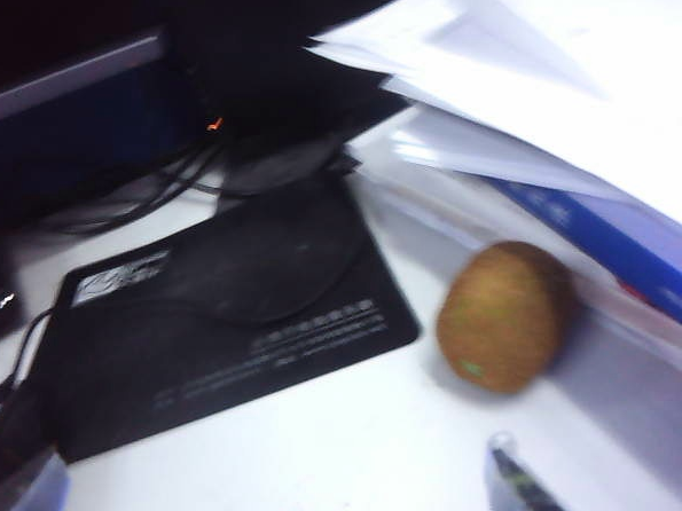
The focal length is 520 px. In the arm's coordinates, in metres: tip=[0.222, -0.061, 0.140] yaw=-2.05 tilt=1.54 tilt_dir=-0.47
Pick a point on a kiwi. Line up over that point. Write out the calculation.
Kiwi: pixel (504, 317)
Spot straight below the gripper: below the picture
Error right in the picture ≈ 0.063 m
Error up in the picture ≈ 0.116 m
Picture right, in the arm's axes = (cos(yaw), sin(yaw)) = (cos(-2.05), sin(-2.05)) = (-0.461, -0.887)
Picture up, in the arm's axes = (-sin(yaw), cos(yaw)) = (0.887, -0.461)
Move = error right × picture right + error up × picture up = 0.063 × (-0.461, -0.887) + 0.116 × (0.887, -0.461) = (0.074, -0.109) m
Goal = tip + move = (0.222, -0.061) + (0.074, -0.109) = (0.296, -0.170) m
Distance to move = √(0.074² + (-0.109)²) = 0.132 m
Lined up already (within 0.02 m)? 0.132 ≥ 0.02, so no
